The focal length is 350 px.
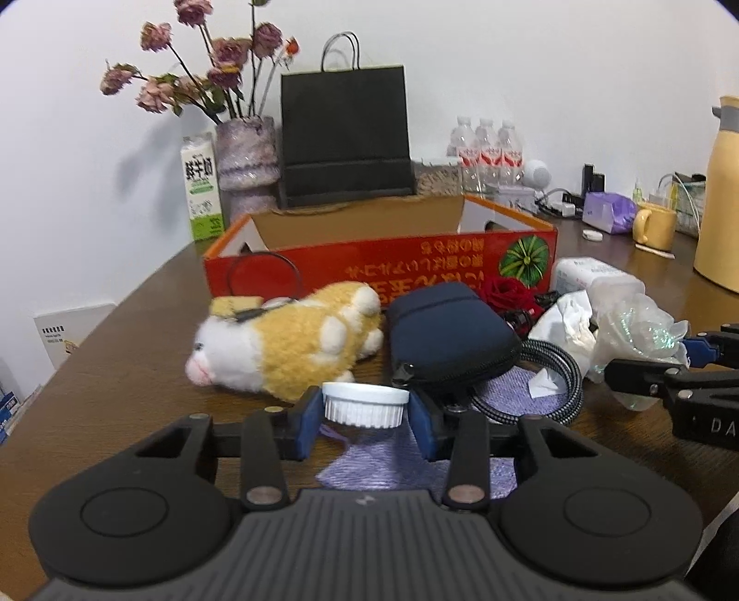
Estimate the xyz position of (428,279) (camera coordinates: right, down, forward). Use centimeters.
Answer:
(5.3, -2.6, 29.7)

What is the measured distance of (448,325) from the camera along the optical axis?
0.197 meters

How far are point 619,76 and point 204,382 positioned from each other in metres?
1.276

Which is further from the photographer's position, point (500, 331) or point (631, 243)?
point (631, 243)

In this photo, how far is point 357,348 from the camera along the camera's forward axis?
217mm

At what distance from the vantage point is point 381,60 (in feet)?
2.132

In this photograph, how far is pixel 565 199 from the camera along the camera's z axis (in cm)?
80.1

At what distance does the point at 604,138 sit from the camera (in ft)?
2.506

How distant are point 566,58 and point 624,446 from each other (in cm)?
102.3

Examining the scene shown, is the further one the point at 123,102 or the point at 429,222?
the point at 123,102

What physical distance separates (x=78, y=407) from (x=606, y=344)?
0.377 m

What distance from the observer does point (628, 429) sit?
156 mm

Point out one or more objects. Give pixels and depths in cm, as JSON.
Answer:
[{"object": "white ribbed lid", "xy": [365, 405], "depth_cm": 14.4}, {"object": "navy zip case", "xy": [451, 333], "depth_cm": 19.0}, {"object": "plush cat", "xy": [287, 347], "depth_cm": 18.0}]

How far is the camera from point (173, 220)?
0.751m

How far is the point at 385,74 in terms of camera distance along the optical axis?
57.0 cm

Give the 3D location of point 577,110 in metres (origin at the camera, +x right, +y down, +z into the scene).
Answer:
(0.597, -0.564, 0.724)

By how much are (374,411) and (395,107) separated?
63.9 centimetres

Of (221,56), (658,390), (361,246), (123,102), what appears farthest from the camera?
(123,102)
